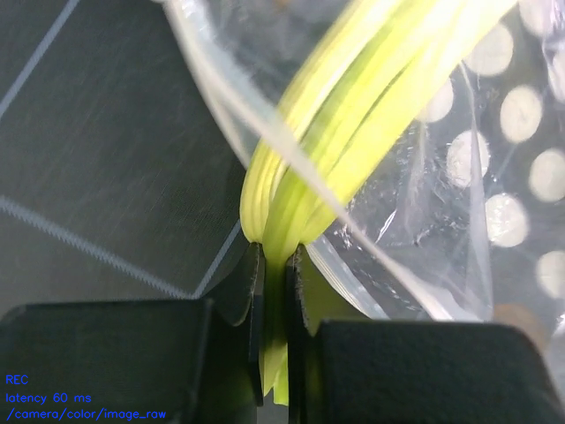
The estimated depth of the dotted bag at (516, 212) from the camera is 185 millimetres.
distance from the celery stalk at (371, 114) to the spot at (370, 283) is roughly 79 millimetres
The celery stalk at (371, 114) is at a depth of 134 millimetres.
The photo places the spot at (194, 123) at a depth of 151 millimetres.
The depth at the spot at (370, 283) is 166 millimetres.
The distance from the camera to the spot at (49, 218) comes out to 141 millimetres.
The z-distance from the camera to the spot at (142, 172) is 148 millimetres.
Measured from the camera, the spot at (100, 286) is 147 millimetres away.
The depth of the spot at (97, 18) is 140 millimetres.
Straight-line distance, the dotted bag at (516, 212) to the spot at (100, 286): 210 millimetres.
